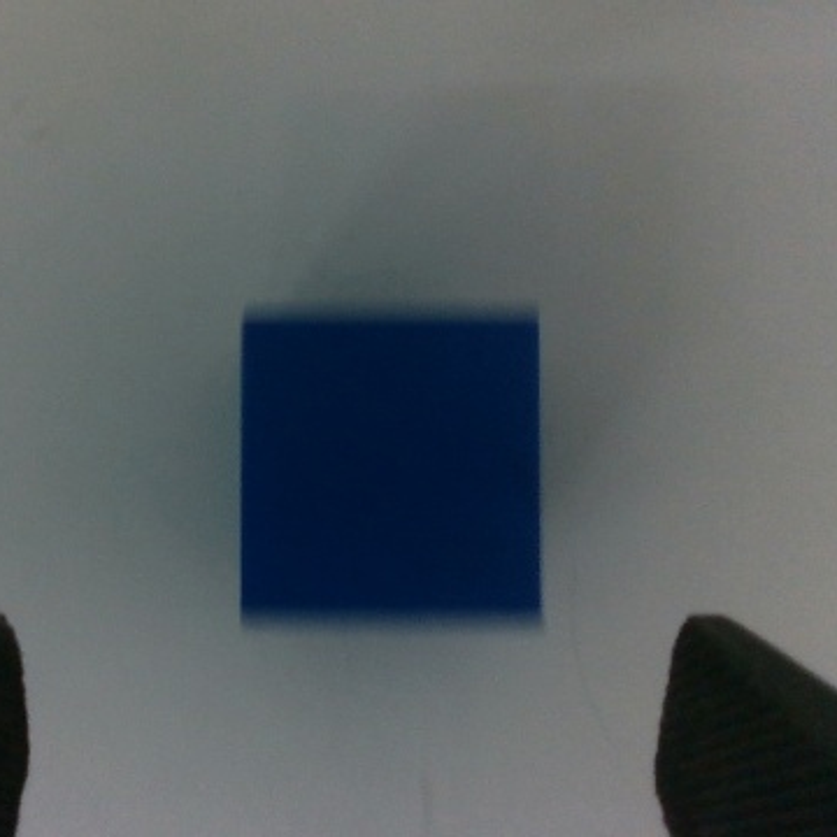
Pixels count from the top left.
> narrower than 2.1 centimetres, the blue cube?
No
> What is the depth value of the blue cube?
17.2 centimetres
